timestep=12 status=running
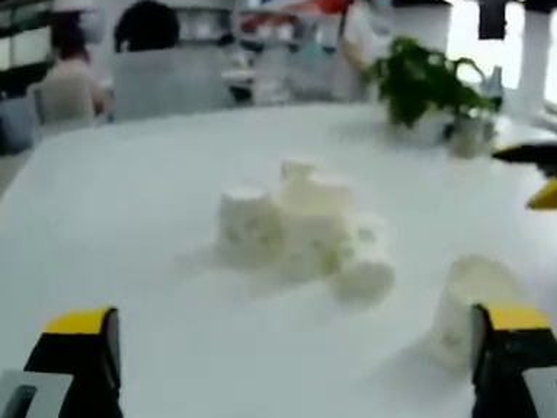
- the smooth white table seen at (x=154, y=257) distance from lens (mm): 354
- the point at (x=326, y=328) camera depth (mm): 273
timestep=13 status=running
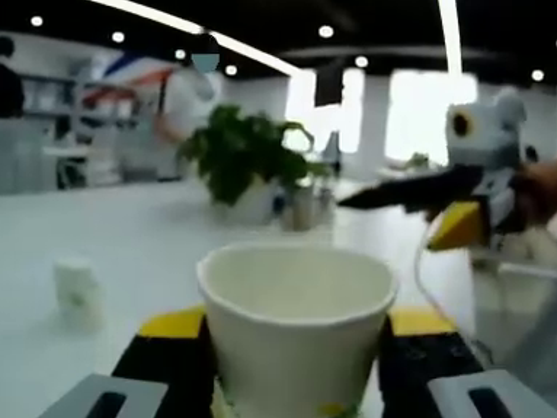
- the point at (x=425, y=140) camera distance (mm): 4889
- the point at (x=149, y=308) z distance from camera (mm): 361
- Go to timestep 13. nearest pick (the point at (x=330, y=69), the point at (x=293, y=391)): point at (x=293, y=391)
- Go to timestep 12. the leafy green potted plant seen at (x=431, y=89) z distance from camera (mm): 701
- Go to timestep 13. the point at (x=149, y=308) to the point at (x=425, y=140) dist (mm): 5442
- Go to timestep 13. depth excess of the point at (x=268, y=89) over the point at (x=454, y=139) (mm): 6003
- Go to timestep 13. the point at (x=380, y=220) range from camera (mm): 962
